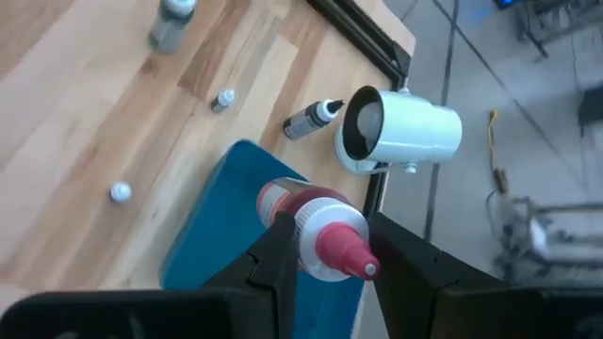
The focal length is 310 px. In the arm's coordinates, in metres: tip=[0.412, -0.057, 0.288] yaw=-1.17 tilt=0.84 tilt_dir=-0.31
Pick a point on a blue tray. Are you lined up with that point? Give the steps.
Blue tray: at (222, 229)
Spot straight below the gripper: (332, 223)
Gap right in the picture ~ 0.080 m (measured in the arm's xy plane; from this camera angle, the point appears left of the landing spot)
Gap up in the picture ~ 0.014 m
Picture right, in the arm's axes = (cos(yaw), sin(yaw)) = (cos(-1.17), sin(-1.17)) = (0.390, -0.921)
Picture up, in the arm's axes = (-sin(yaw), cos(yaw)) = (0.921, 0.390)
Move = gap right * picture right + gap up * picture up = 0.080 * (0.390, -0.921) + 0.014 * (0.921, 0.390) = (0.044, -0.068) m
Goal = tip + move = (0.412, -0.057) + (0.044, -0.068) = (0.456, -0.125) m
Length of the move = sqrt(0.044**2 + (-0.068)**2) = 0.081 m
Lined up (within 0.02 m)? 0.081 >= 0.02, so no
